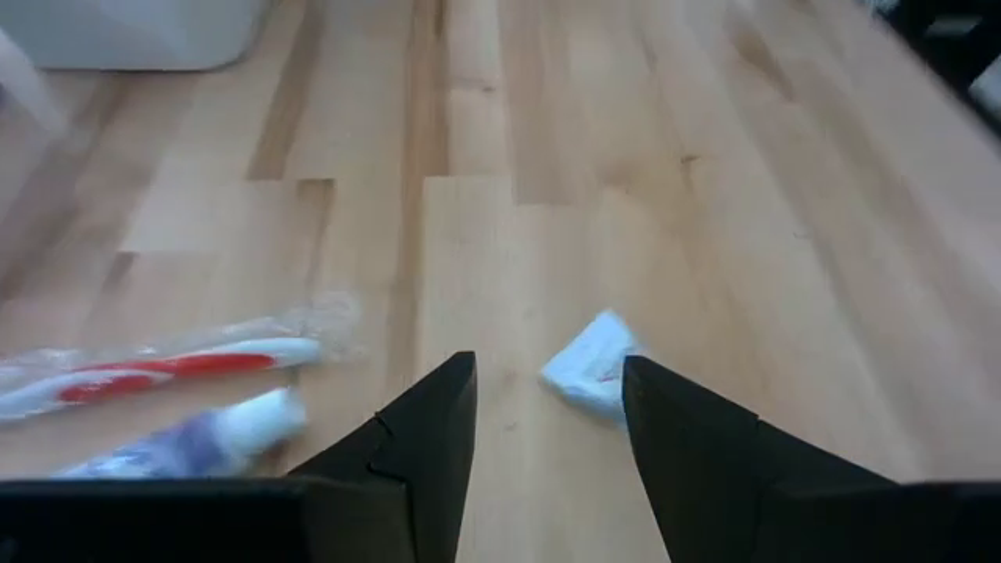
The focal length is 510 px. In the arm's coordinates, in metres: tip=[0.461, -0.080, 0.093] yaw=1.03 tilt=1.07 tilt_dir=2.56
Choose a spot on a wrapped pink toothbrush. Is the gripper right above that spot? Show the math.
Wrapped pink toothbrush: pixel (157, 372)
Spot straight below the gripper: (523, 491)
Error right in the picture ≈ -0.131 m
Error up in the picture ≈ 0.037 m
Picture right, in the arm's axes = (cos(yaw), sin(yaw)) = (cos(1.03), sin(1.03)) = (0.515, 0.857)
Picture up, in the arm's axes = (-sin(yaw), cos(yaw)) = (-0.857, 0.515)
Move = error right × picture right + error up × picture up = -0.131 × (0.515, 0.857) + 0.037 × (-0.857, 0.515) = (-0.099, -0.093) m
Target = tip + move = (0.461, -0.080) + (-0.099, -0.093) = (0.362, -0.173) m
Distance to move = √((-0.099)² + (-0.093)²) = 0.136 m
Lined up (within 0.02 m)? 0.136 ≥ 0.02, so no
